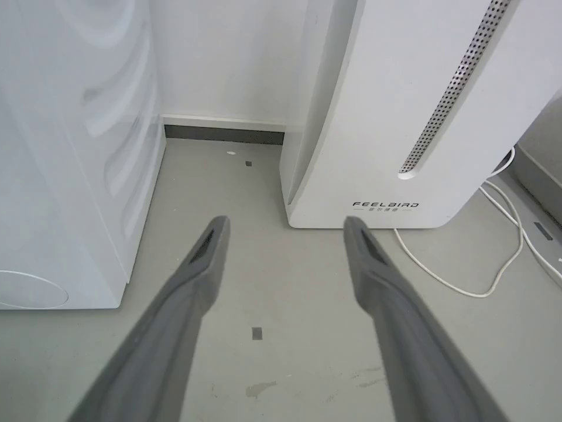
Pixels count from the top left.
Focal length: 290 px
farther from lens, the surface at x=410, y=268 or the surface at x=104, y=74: The surface at x=410, y=268
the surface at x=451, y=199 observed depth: 590mm
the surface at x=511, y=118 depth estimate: 446mm
